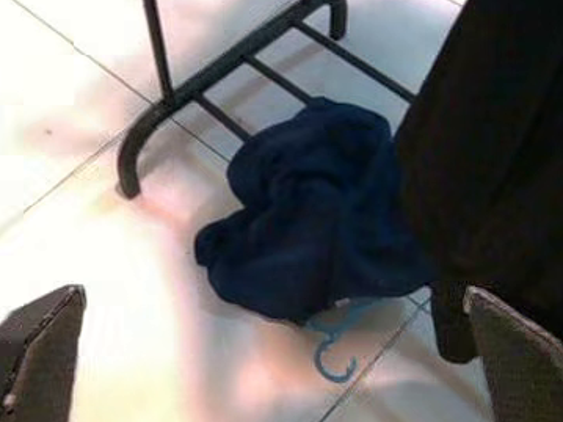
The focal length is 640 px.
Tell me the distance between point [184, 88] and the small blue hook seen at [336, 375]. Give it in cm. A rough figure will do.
47
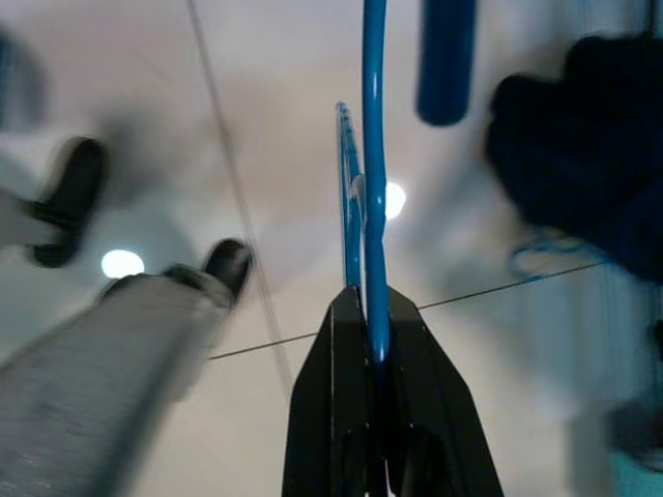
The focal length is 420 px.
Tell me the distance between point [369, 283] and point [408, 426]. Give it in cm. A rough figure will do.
3
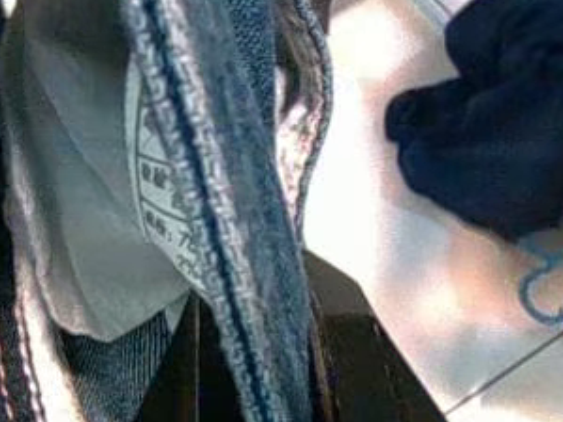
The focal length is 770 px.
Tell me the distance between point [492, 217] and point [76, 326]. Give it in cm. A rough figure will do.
64
